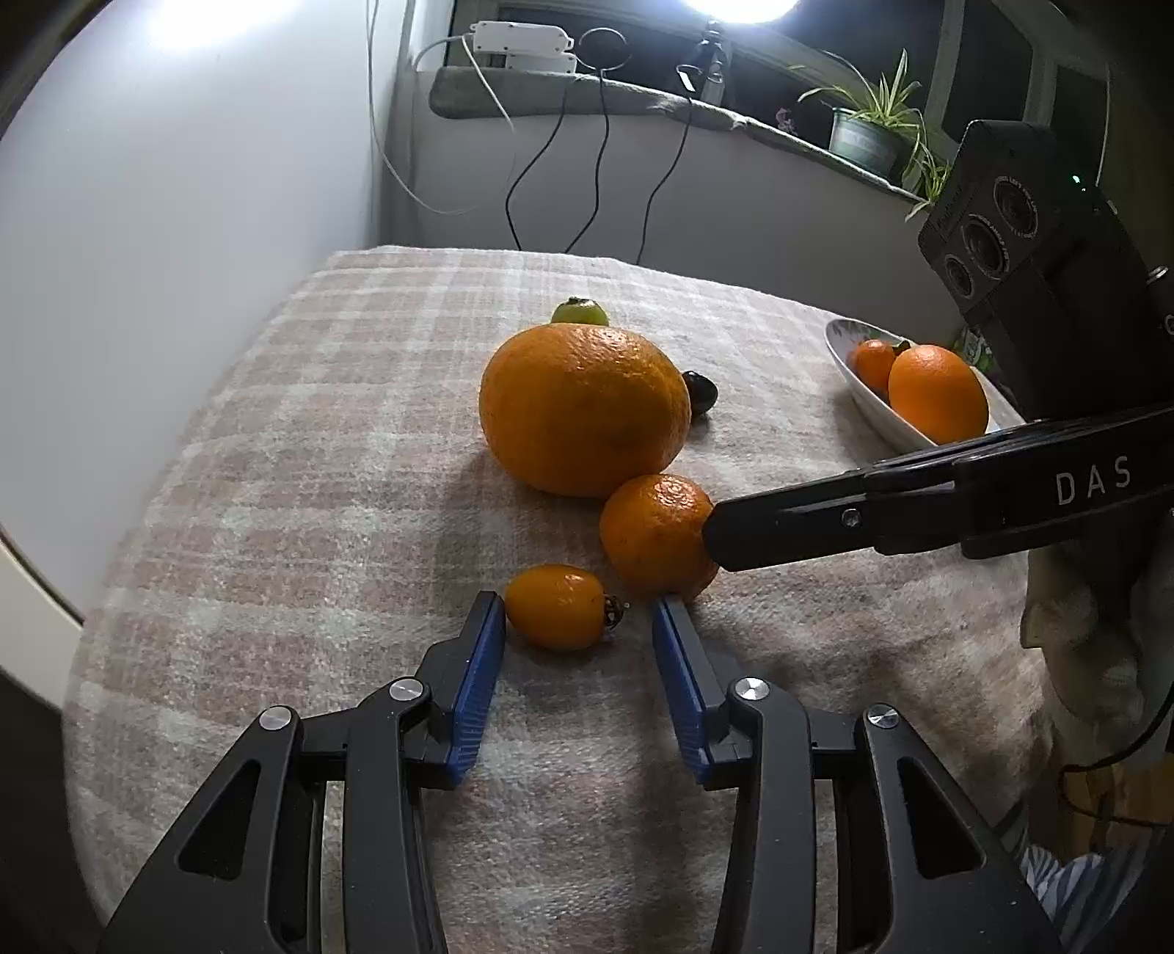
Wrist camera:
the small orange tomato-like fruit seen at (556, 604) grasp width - 2.7 centimeters
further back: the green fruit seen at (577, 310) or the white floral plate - the white floral plate
